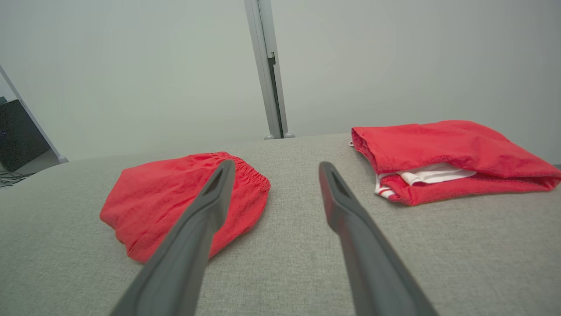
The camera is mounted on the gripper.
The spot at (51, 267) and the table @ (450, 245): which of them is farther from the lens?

the spot at (51, 267)

